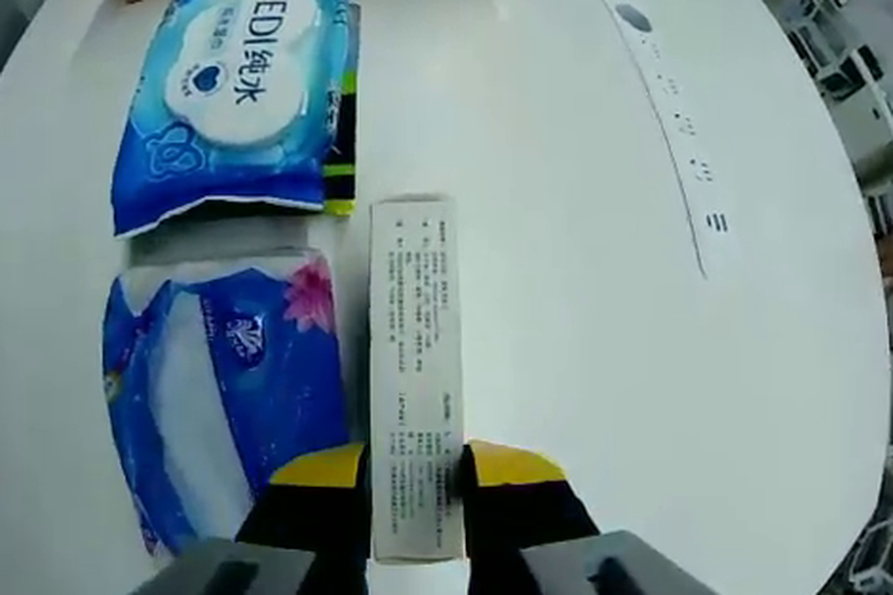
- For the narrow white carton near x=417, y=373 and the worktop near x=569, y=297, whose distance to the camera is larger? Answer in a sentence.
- Of the narrow white carton near x=417, y=373 and the worktop near x=569, y=297, the one farther from the camera is the worktop.
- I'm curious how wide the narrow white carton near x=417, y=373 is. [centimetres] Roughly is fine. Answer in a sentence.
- In reality, the narrow white carton near x=417, y=373 is 3 centimetres wide.
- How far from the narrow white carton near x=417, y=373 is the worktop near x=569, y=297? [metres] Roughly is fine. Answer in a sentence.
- The real-world distance between the worktop near x=569, y=297 and the narrow white carton near x=417, y=373 is approximately 0.11 metres.
